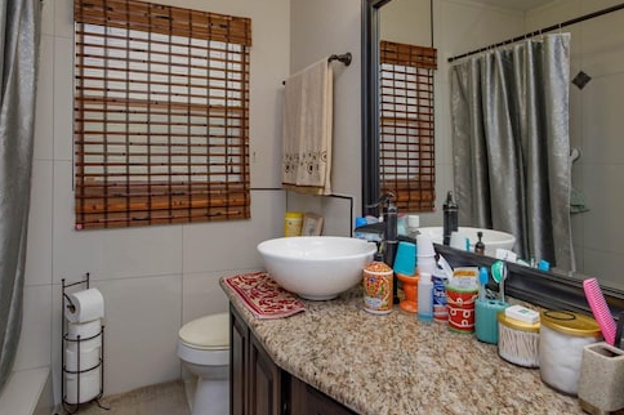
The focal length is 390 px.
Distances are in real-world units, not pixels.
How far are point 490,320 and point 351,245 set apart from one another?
595 millimetres

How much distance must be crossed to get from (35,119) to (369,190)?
62.2 inches

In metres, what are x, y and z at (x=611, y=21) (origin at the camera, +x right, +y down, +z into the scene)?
(0.65, -0.40, 0.85)

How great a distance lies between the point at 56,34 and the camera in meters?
1.91

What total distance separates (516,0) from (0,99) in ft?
5.59

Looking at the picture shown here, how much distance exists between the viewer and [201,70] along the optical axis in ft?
7.22

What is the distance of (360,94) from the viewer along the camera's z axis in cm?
169

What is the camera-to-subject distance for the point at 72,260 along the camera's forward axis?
201 cm

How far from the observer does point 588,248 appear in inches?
35.8

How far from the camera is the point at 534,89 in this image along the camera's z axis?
1013mm

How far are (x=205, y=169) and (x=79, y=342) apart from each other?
1.07m

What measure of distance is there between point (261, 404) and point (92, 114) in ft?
5.45

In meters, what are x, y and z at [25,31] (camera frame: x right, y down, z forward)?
(-1.17, -0.72, 1.55)

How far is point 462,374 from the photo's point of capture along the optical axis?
80 centimetres

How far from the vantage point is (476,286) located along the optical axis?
102 cm

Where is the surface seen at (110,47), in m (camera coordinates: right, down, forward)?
(-1.04, -0.83, 1.98)

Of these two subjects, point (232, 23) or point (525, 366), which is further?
point (232, 23)

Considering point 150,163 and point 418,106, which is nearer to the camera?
point 418,106

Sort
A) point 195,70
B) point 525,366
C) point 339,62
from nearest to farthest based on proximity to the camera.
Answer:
point 525,366, point 339,62, point 195,70

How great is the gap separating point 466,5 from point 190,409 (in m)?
2.15

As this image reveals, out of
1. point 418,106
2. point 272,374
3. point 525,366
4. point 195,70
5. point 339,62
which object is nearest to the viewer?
point 525,366

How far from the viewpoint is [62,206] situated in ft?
6.47
